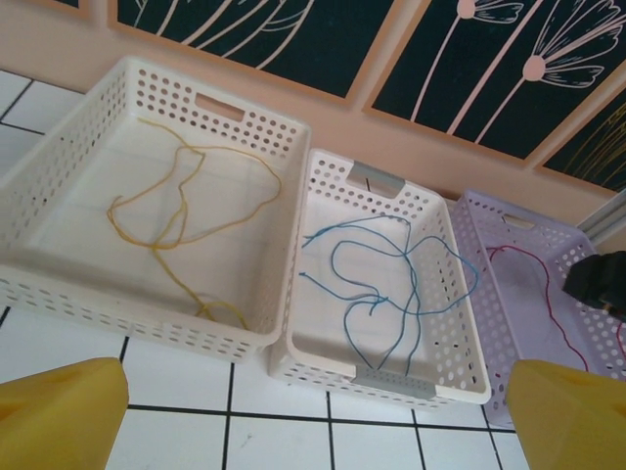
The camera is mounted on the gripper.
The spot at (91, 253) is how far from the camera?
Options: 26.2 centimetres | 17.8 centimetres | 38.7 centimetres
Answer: 38.7 centimetres
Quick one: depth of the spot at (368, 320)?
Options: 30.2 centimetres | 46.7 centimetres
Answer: 46.7 centimetres
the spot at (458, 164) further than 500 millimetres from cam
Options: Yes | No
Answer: Yes
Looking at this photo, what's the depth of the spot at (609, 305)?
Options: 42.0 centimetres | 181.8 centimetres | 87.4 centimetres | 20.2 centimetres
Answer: 42.0 centimetres
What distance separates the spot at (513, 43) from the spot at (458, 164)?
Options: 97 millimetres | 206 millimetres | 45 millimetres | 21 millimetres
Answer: 206 millimetres
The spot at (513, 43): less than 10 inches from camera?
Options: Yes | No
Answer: No
